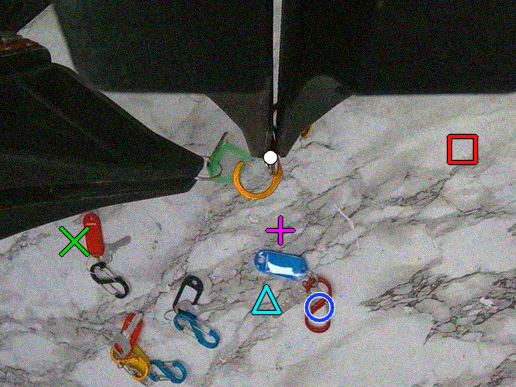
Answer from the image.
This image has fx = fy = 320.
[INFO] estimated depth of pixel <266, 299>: 29 cm.
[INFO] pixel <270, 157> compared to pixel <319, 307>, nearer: Pixel <270, 157>.
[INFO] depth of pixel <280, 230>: 28 cm.
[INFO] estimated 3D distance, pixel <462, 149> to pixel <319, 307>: 17 cm.
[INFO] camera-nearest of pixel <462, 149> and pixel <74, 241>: Pixel <462, 149>.
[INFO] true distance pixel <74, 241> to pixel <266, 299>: 23 cm.
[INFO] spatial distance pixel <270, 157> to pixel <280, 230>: 14 cm.
